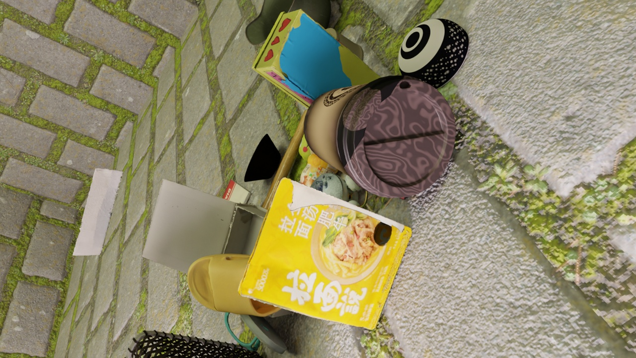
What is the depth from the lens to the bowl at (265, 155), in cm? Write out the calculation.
Edges: (268, 135), (244, 181)
Physical size parallel to the image plane ≈ 12.2 cm
Size in the image = sqrt((268 - 244)^2 + (181 - 135)^2) = 52 px
Focal length ≈ 460 px
Distance from the camera = focal length * physical size / size in the image = 460 * 12.2 / 52 = 107.9 cm
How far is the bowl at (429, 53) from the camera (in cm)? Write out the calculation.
Edges: (446, 19), (422, 80)
Physical size parallel to the image plane ≈ 10.8 cm
Size in the image = sqrt((446 - 422)^2 + (80 - 19)^2) = 66 px
Distance from the camera = focal length * physical size / size in the image = 460 * 10.8 / 66 = 75.3 cm
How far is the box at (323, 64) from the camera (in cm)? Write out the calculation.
Edges: (281, 12), (369, 82)
Physical size parallel to the image plane ≈ 20.7 cm
Size in the image = sqrt((369 - 281)^2 + (82 - 12)^2) = 112 px
Distance from the camera = focal length * physical size / size in the image = 460 * 20.7 / 112 = 85.0 cm
